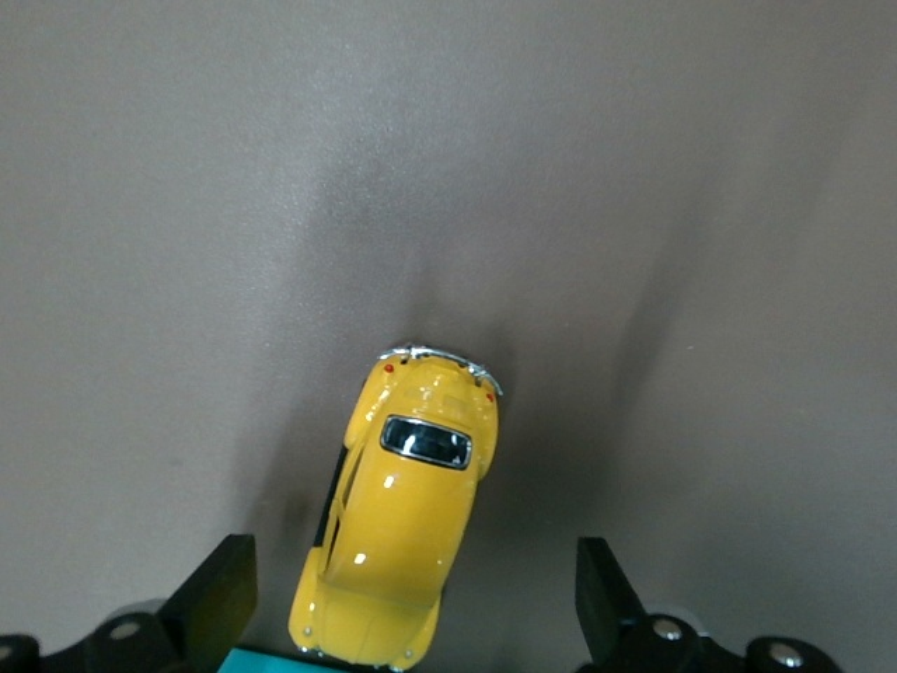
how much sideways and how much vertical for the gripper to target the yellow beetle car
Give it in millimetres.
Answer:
Slide 2 mm right and 37 mm up.
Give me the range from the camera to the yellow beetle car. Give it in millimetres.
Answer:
The yellow beetle car sits about 154 mm away.
